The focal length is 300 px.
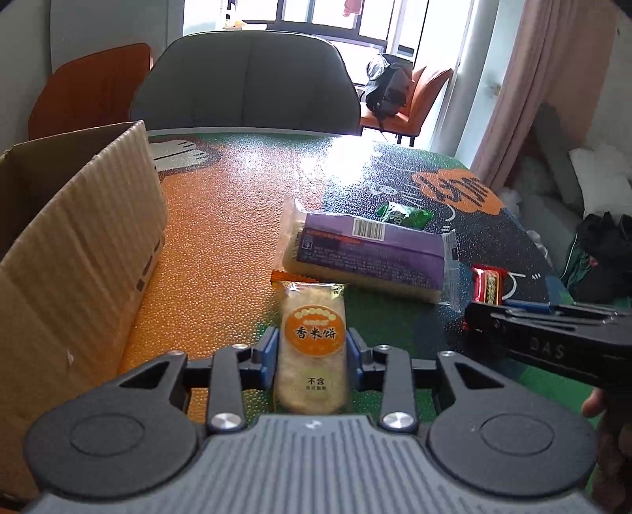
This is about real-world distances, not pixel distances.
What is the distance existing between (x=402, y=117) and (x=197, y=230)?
5.847 ft

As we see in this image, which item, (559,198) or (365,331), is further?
(559,198)

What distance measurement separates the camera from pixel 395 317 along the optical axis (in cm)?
19.4

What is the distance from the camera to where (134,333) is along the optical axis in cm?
15.7

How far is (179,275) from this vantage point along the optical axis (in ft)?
0.639

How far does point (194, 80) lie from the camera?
493 mm

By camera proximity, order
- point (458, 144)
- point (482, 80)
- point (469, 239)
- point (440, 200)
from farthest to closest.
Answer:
point (458, 144), point (482, 80), point (440, 200), point (469, 239)

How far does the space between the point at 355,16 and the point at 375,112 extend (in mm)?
1652

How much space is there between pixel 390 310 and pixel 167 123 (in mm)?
561

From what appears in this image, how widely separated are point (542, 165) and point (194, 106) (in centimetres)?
189.0

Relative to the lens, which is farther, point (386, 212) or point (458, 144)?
point (458, 144)

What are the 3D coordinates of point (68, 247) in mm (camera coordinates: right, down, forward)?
(-96, -7, 86)

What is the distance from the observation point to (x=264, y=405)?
0.458 ft

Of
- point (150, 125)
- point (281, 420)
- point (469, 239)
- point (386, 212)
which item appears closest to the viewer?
point (281, 420)

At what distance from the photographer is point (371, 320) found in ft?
0.624

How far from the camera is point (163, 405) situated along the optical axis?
6.0 cm

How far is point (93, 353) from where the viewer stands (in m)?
0.101

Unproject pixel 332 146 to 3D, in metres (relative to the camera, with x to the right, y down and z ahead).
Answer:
(0.027, -0.167, 0.393)

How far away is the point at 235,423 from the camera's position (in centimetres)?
6.0

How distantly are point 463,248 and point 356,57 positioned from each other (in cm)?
310.1

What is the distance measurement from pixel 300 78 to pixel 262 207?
16.49 inches

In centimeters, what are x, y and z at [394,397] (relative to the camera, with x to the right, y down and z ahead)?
(2.2, 3.5, 7.1)
